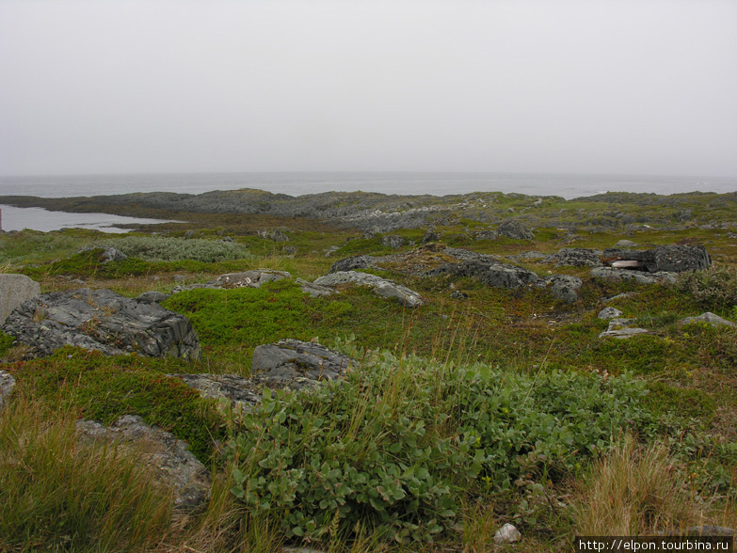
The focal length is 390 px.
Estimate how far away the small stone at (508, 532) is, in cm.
278.3
